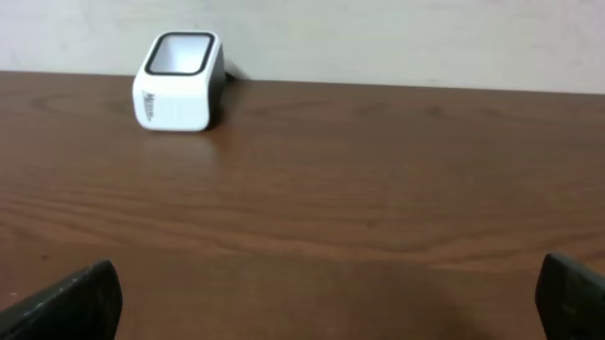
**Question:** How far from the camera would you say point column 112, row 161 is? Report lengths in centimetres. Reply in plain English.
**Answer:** Relative to the camera, point column 112, row 161 sits at a depth of 44.1 cm.

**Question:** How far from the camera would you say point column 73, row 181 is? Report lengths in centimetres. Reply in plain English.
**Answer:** Relative to the camera, point column 73, row 181 sits at a depth of 41.2 cm.

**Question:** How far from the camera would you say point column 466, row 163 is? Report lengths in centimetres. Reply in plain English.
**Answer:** Relative to the camera, point column 466, row 163 sits at a depth of 42.4 cm.

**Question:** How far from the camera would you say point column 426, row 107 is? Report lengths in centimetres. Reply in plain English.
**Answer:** Relative to the camera, point column 426, row 107 sits at a depth of 53.2 cm.

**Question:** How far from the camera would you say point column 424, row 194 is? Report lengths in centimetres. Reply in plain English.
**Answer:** Relative to the camera, point column 424, row 194 sits at a depth of 38.4 cm.

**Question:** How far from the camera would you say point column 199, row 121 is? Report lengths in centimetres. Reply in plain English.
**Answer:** Relative to the camera, point column 199, row 121 sits at a depth of 47.7 cm.

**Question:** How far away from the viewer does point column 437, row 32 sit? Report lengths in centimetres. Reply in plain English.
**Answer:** Relative to the camera, point column 437, row 32 sits at a depth of 54.1 cm.

